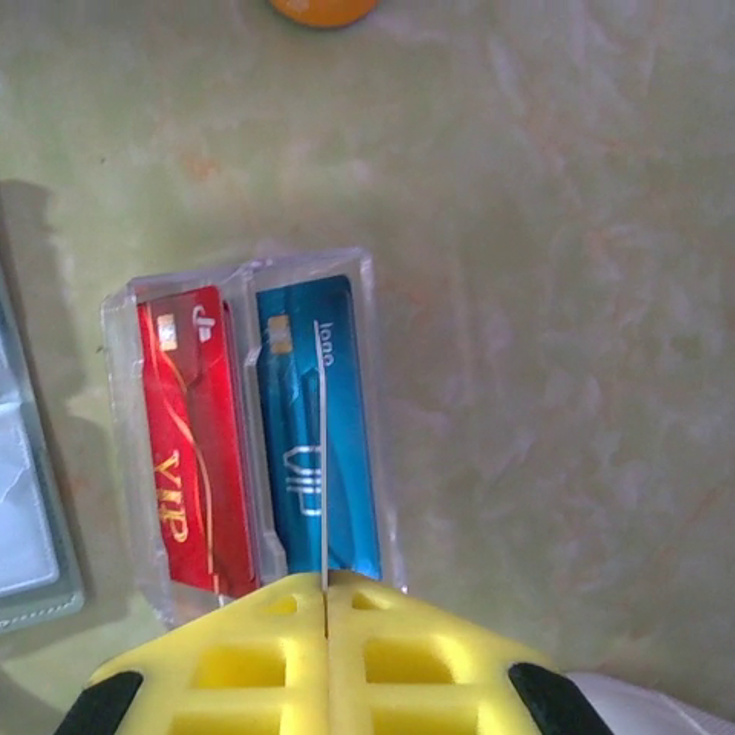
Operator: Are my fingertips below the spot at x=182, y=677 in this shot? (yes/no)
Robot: no
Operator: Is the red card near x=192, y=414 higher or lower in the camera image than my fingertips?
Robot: higher
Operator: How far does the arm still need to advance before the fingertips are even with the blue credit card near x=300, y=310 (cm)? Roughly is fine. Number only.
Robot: 9
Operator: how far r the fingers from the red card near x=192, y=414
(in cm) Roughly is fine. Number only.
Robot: 10
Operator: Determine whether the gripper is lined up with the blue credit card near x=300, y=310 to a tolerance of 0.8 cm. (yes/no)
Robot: no
